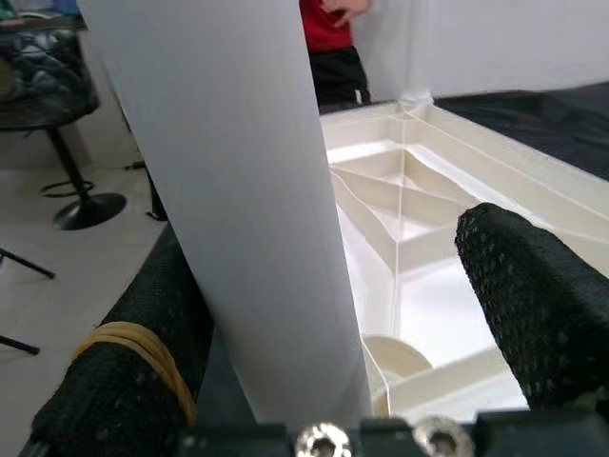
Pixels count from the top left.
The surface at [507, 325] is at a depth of 7.7 cm.
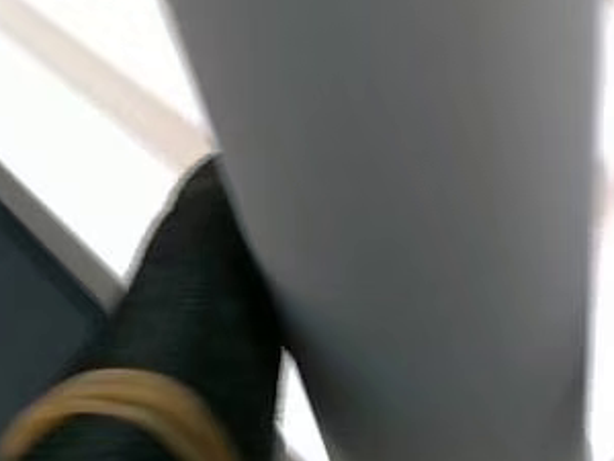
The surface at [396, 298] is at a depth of 7.0 cm.
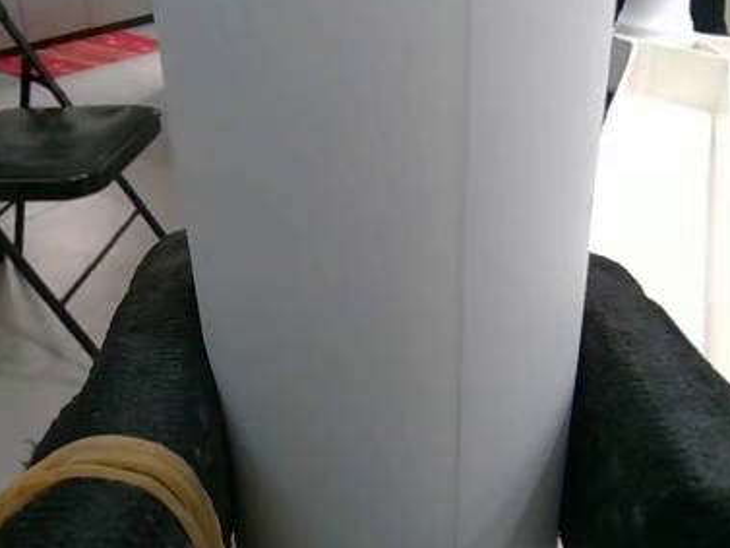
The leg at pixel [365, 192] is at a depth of 5.6 cm.
